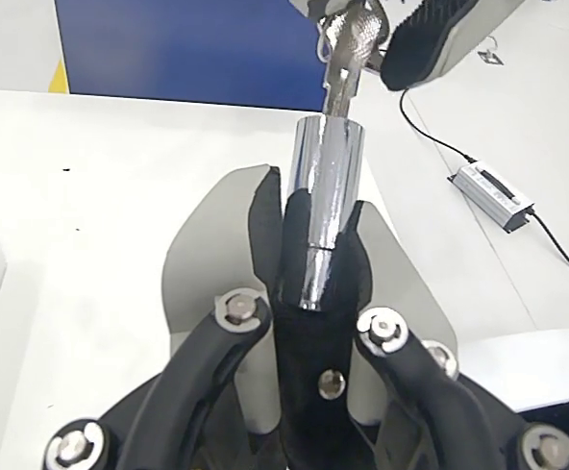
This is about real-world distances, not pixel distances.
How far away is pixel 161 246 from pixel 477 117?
6.233 ft

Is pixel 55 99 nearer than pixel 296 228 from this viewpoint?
No

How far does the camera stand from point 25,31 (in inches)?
68.46

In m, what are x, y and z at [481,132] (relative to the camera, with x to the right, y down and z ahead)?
(0.853, -0.445, 1.924)

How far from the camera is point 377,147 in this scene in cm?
169.0

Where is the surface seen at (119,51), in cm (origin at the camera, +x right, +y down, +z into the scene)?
(-22.8, -25.4, 63.3)

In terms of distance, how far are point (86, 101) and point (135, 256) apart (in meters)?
0.26

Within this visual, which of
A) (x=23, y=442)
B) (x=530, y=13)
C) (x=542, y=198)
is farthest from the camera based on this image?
(x=530, y=13)

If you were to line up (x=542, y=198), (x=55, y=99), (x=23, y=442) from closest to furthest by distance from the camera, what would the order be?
(x=23, y=442) < (x=55, y=99) < (x=542, y=198)

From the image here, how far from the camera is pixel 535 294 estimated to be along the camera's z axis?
1.34 meters

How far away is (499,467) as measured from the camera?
66mm

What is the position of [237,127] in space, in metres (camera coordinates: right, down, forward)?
(-0.062, -0.143, 0.610)

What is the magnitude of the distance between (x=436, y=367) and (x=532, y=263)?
155.3cm

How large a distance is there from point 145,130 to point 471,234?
3.905 ft

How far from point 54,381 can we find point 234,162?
0.30 meters

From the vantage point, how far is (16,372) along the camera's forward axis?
0.36m

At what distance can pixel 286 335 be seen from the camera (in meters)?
0.11

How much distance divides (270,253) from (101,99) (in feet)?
1.88

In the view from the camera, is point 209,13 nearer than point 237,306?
No

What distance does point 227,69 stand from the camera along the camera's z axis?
0.66 m

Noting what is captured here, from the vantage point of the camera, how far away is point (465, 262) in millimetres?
1374

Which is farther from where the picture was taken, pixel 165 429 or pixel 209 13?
pixel 209 13

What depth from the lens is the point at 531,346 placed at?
2.527ft
